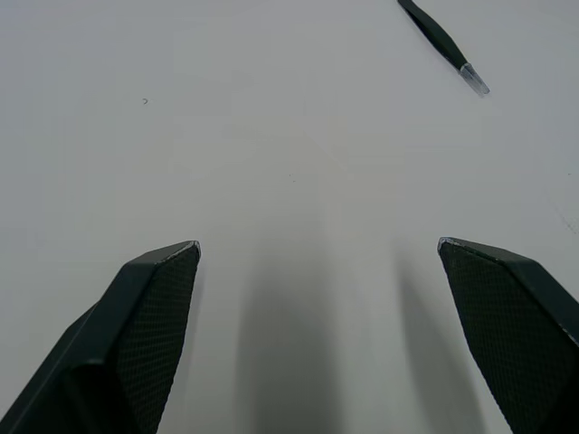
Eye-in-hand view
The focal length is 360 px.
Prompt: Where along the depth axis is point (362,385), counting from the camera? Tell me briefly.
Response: In camera coordinates, point (362,385) has a depth of 11 centimeters.

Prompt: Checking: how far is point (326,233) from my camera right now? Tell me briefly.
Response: Along the camera's viewing axis, point (326,233) is 14 centimeters out.

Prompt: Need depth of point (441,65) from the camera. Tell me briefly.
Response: Along the camera's viewing axis, point (441,65) is 20 centimeters out.

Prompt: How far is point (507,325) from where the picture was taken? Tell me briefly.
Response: The estimated depth of point (507,325) from the camera is 7 centimeters.

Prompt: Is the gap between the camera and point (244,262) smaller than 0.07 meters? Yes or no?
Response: no

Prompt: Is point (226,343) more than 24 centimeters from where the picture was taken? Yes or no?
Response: no

